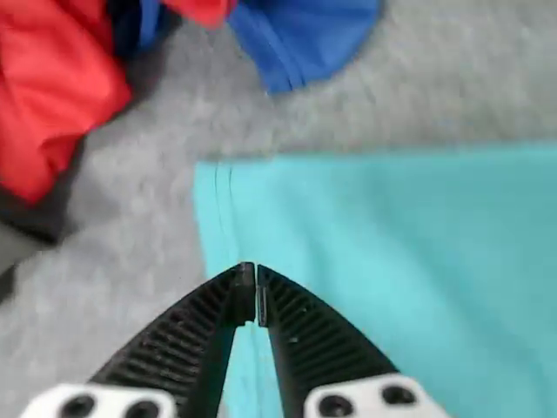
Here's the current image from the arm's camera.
sensor-to-red shirt at (x=53, y=88) distance ... 17 centimeters
the blue shirt at (x=305, y=30) depth estimate ... 17 centimeters
camera distance point (x=63, y=239) minus point (x=117, y=394) ... 12 centimeters
the teal shirt at (x=392, y=252) ↔ the blue shirt at (x=305, y=30) distance ... 11 centimeters
estimated depth of point (x=540, y=360) ... 19 centimeters
depth to the teal shirt at (x=392, y=252) ... 19 centimeters
